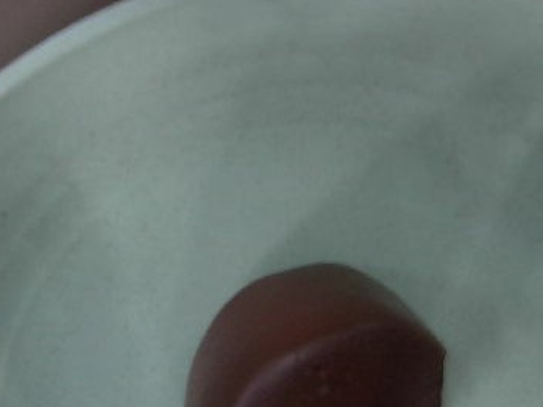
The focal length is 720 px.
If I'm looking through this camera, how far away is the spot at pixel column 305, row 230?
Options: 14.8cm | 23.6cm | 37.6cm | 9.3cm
14.8cm
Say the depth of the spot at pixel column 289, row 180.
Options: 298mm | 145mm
145mm
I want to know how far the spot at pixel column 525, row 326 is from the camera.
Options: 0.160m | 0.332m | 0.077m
0.160m
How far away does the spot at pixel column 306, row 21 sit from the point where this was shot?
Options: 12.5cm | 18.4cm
12.5cm
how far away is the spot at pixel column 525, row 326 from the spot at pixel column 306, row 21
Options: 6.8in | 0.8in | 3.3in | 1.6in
3.3in
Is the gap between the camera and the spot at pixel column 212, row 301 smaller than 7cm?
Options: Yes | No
No
